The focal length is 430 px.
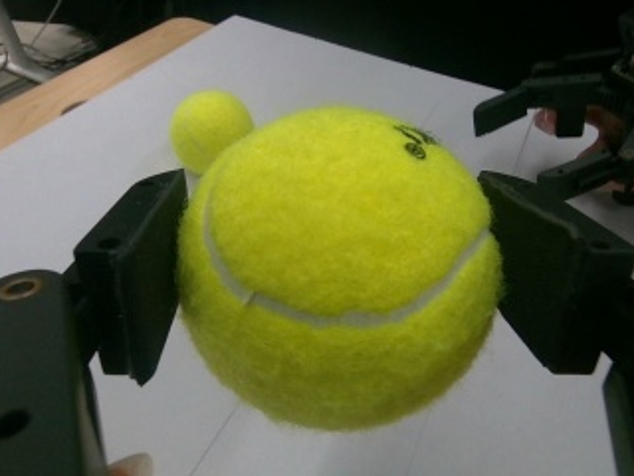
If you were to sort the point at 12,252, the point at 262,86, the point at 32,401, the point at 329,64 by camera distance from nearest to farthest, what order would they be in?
the point at 32,401, the point at 12,252, the point at 262,86, the point at 329,64

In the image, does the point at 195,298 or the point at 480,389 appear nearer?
the point at 195,298

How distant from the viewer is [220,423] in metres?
0.223

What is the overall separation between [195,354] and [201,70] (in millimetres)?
344

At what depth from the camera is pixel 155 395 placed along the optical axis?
230mm

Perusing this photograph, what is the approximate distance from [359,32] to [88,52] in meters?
1.350

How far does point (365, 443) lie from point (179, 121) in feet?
0.812

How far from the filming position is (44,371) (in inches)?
2.13

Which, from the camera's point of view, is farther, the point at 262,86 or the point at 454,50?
the point at 454,50

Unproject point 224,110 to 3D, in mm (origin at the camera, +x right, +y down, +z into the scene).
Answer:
(-68, -94, 312)

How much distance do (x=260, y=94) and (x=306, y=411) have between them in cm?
42.3

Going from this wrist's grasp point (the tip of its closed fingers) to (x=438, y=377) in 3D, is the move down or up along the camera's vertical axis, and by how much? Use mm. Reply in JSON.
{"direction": "down", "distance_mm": 27}

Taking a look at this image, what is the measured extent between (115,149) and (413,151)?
362 mm

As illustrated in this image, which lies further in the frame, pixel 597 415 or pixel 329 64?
pixel 329 64

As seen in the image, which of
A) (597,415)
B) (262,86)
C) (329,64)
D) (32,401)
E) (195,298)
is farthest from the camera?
(329,64)

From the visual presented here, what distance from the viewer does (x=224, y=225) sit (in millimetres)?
65

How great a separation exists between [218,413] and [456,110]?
0.373 meters

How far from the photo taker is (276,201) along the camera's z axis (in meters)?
0.063

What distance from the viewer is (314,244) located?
6.0 centimetres

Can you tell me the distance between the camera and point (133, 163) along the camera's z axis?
1.175 feet

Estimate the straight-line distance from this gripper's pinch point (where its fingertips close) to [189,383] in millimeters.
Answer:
170

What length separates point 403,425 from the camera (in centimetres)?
23.0

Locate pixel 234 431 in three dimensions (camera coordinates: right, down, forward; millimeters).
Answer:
(-43, 100, 221)

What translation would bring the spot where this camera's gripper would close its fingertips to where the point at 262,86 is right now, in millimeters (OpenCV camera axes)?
(-60, -157, 350)

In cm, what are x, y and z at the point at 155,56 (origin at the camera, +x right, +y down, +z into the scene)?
(-20.4, -22.8, 53.2)

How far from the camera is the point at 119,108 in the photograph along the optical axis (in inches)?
16.26

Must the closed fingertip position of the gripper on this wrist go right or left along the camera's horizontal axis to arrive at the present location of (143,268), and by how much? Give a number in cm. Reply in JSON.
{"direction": "left", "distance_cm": 3.2}
